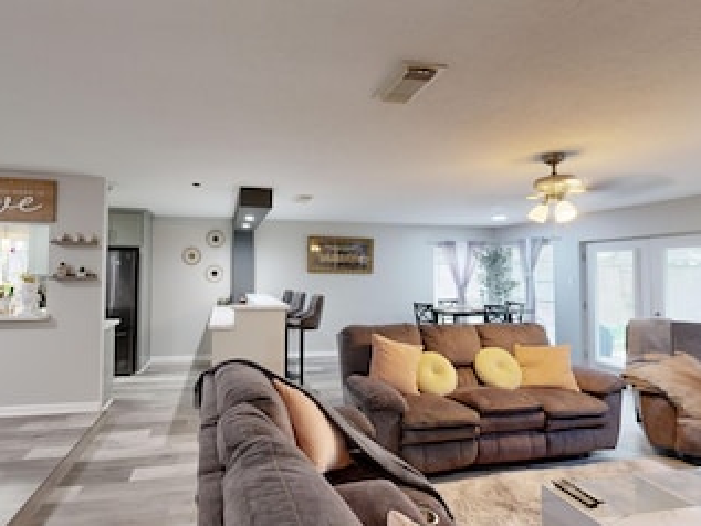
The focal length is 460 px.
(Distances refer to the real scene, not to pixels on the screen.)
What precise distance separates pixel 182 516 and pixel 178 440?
1.16 m

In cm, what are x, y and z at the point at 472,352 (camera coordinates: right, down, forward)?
(91, 71, 381)

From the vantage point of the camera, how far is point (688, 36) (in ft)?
6.29

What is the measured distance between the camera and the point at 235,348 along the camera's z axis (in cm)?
381

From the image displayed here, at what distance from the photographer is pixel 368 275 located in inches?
311

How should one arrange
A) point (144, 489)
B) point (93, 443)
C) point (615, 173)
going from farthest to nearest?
point (615, 173) → point (93, 443) → point (144, 489)

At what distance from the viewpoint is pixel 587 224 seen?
22.6ft

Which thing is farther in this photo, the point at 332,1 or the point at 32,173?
the point at 32,173

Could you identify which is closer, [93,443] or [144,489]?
[144,489]

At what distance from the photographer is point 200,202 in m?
5.55

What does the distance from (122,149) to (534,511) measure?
355 centimetres

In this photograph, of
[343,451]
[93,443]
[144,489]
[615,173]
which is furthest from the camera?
[615,173]

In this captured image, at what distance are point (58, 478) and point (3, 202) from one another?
8.34 ft

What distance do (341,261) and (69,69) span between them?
5.96 meters

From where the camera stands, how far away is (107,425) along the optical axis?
3779mm

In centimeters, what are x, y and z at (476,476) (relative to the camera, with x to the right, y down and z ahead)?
(78, 139, 314)

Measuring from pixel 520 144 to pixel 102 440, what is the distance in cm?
388

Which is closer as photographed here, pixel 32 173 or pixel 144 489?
pixel 144 489

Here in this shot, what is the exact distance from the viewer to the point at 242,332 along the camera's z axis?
12.5 feet

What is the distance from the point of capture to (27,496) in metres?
2.38

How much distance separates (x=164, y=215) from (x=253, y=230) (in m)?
1.38

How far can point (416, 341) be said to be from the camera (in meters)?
3.67

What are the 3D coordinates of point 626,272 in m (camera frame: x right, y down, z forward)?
(3.48, 0.12, 6.44)
